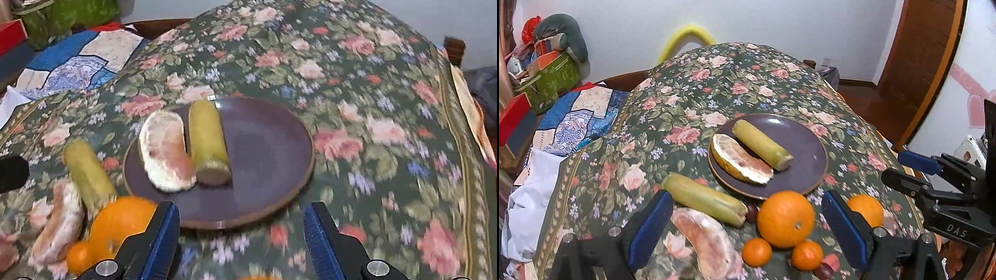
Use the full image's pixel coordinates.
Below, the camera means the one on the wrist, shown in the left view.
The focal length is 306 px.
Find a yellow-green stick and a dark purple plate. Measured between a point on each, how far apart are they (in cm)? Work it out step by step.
Yellow-green stick: at (207, 141), depth ~ 28.9 cm
Dark purple plate: at (274, 154), depth ~ 30.7 cm
Offset in the image plane ~ 6.6 cm
Depth offset = 30.7 - 28.9 = 1.8 cm
Distance = sqrt(offset in the image plane**2 + depth offset**2) = sqrt(6.6**2 + 1.8**2) = 6.8 cm
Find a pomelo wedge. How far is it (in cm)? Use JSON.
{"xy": [164, 154], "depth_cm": 29.8}
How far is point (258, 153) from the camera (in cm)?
31.3
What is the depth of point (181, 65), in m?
0.478
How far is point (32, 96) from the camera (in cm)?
71.6
